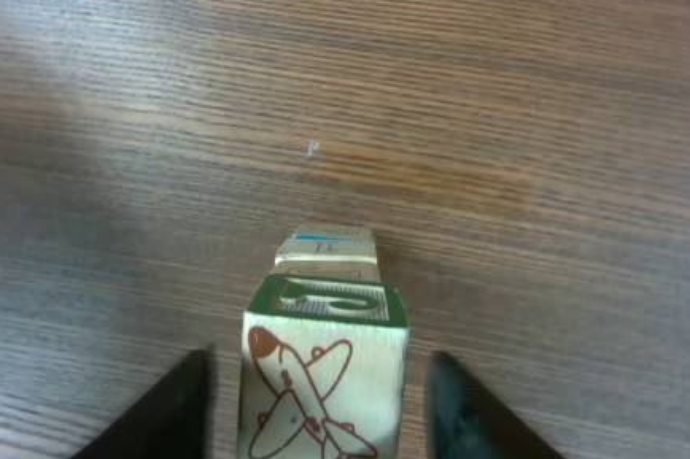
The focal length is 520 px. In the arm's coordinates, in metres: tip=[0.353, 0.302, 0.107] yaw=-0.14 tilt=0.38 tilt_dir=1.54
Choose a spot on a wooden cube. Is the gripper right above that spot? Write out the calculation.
Wooden cube: pixel (328, 332)
Spot straight below the gripper: (320, 375)
Gap right in the image ≈ 0.001 m
Gap up in the image ≈ 0.008 m
Image right, in the arm's axes = (cos(yaw), sin(yaw)) = (cos(-0.14), sin(-0.14)) = (0.990, -0.140)
Image up, in the arm's axes = (-sin(yaw), cos(yaw)) = (0.140, 0.990)
Move = gap right · image right + gap up · image up = 0.001 · (0.990, -0.140) + 0.008 · (0.140, 0.990) = (0.002, 0.008) m
New position = tip + move = (0.353, 0.302) + (0.002, 0.008) = (0.355, 0.310) m
Distance to move = √(0.002² + 0.008²) = 0.008 m
Lined up (within 0.02 m)? 0.008 < 0.02, so yes
